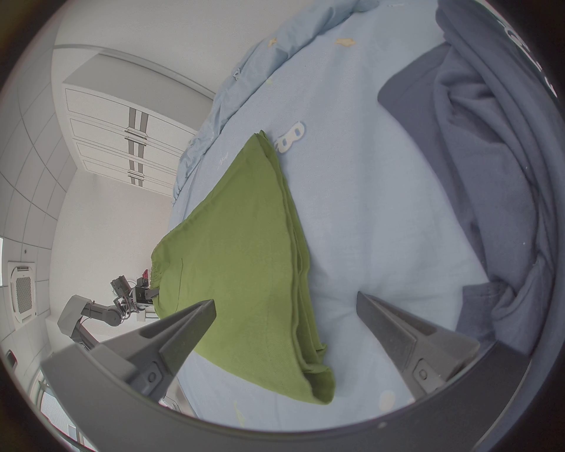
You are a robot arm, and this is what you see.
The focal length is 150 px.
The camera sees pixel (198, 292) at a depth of 20.3 cm.
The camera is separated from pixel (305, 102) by 15.8 cm.
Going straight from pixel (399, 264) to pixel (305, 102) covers 20.1 cm.
